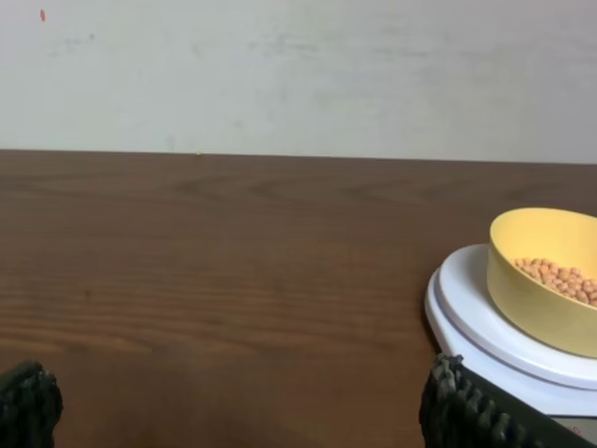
The nearer to the camera, of the point at (534, 55) and the point at (469, 281), is the point at (469, 281).
The z-distance from the camera to the point at (285, 328) is 343 millimeters.
Between the point at (204, 59) and the point at (483, 173), the lens is nearest to the point at (204, 59).
Along the camera's viewing axis, the point at (431, 349) is 345 millimeters out.
The point at (392, 67) has a depth from the camera of 592 millimeters.
